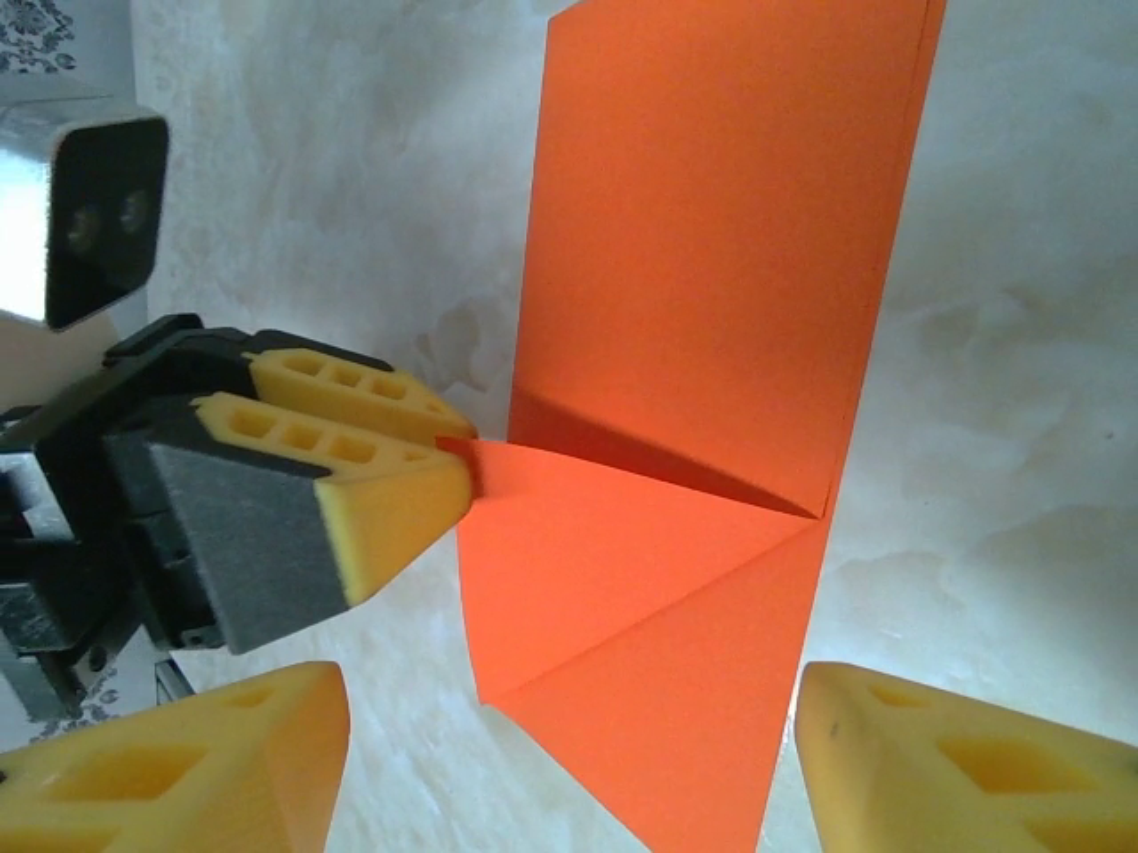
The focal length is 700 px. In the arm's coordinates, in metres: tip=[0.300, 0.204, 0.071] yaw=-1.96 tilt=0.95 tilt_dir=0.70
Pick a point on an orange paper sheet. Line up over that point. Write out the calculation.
Orange paper sheet: at (724, 141)
Going straight down, the gripper lands at: (821, 608)
Offset right in the picture ≈ -0.021 m
Offset up in the picture ≈ 0.091 m
Picture right, in the arm's axes = (cos(yaw), sin(yaw)) = (cos(-1.96), sin(-1.96)) = (-0.379, -0.925)
Picture up, in the arm's axes = (-sin(yaw), cos(yaw)) = (0.925, -0.379)
Move = offset right · picture right + offset up · picture up = -0.021 · (-0.379, -0.925) + 0.091 · (0.925, -0.379) = (0.092, -0.015) m
Goal = tip + move = (0.300, 0.204) + (0.092, -0.015) = (0.392, 0.189) m
Length of the move = √(0.092² + (-0.015)²) = 0.093 m
Lined up before moving (within 0.02 m)? 0.093 ≥ 0.02, so no
